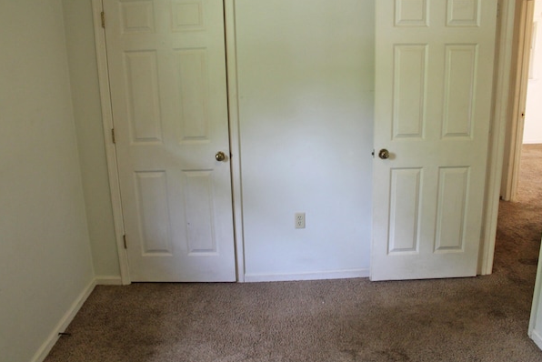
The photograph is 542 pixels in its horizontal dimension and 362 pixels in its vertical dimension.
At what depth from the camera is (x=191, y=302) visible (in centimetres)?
246

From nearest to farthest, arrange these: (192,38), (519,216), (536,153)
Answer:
(192,38), (519,216), (536,153)

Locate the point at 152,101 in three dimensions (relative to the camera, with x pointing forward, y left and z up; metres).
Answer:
(2.44, 0.77, 0.52)

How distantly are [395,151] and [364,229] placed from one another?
1.96 feet

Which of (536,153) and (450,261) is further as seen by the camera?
(536,153)

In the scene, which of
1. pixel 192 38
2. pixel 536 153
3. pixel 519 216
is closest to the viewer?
pixel 192 38

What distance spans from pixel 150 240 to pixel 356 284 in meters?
1.47

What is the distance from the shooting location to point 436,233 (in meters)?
2.57

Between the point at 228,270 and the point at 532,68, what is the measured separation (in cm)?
724

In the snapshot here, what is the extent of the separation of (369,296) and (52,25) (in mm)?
2566

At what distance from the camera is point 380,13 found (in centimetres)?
226

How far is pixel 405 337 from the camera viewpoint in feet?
6.71

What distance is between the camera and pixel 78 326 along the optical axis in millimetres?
2227

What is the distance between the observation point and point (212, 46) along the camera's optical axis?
235 centimetres

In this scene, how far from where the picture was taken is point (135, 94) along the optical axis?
243cm

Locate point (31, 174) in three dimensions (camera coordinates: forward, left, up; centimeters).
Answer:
(195, 124, 4)

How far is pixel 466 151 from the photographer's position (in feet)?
8.05

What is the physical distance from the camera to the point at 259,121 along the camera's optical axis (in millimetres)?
2477

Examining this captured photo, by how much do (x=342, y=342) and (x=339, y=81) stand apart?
158 cm

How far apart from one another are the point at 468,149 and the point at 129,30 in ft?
7.59

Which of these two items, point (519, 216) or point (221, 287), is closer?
point (221, 287)

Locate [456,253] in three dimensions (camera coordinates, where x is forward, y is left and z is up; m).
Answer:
(2.60, -1.29, -0.50)

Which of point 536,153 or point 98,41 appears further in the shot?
point 536,153
